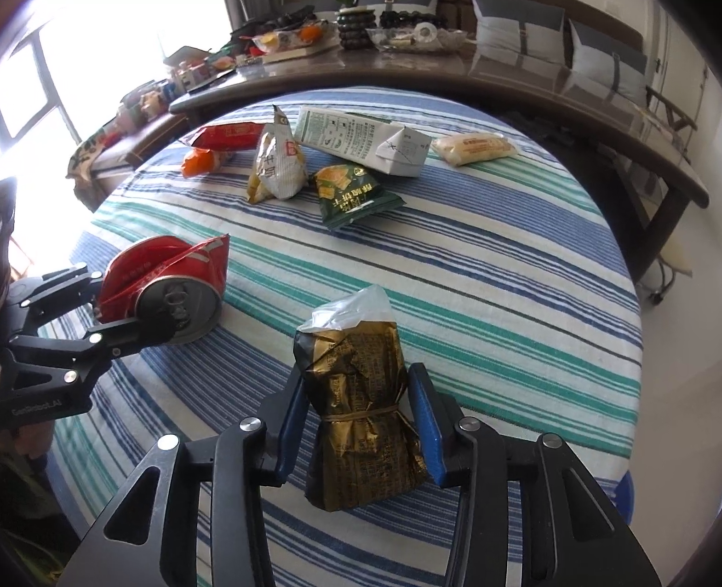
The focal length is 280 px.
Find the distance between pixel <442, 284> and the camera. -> 0.161 m
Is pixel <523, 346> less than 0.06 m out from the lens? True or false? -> False
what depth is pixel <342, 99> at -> 0.354 m
